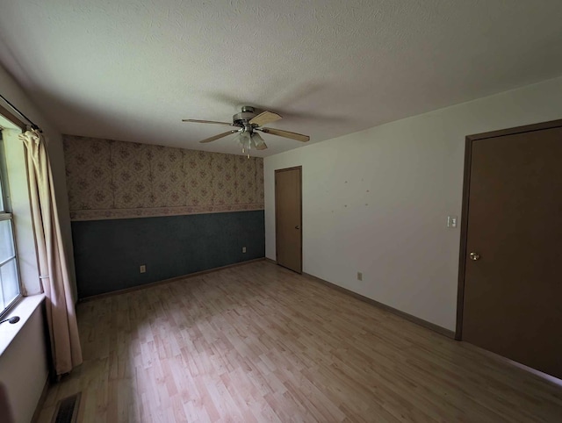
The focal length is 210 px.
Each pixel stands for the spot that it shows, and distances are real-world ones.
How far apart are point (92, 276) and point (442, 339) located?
15.2 feet

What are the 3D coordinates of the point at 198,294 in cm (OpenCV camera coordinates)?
(-129, 131, 338)

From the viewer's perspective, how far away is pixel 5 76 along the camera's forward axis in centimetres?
146

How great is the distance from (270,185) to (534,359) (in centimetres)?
422

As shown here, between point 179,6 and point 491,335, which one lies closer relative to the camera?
point 179,6

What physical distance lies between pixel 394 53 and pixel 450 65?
0.46m

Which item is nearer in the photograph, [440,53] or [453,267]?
[440,53]

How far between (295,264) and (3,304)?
3.57 metres

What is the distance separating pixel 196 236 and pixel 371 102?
3599mm

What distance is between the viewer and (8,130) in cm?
160

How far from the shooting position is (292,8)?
1.00m

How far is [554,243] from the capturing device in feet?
5.62

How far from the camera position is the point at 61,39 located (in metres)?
1.18

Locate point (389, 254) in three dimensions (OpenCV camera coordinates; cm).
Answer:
(139, 55, 276)

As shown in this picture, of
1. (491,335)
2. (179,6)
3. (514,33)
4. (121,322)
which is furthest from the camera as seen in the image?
(121,322)

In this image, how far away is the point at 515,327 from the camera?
1.91 meters

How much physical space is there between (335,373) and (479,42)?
254cm

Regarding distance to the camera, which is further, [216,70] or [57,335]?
[57,335]

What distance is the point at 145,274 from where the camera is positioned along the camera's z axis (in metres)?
3.63

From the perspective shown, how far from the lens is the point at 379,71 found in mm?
1521

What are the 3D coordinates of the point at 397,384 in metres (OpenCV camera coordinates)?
(0.93, 1.39, 1.72)

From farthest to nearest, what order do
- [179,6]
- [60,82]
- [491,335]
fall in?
[491,335], [60,82], [179,6]

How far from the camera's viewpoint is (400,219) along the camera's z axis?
263 cm
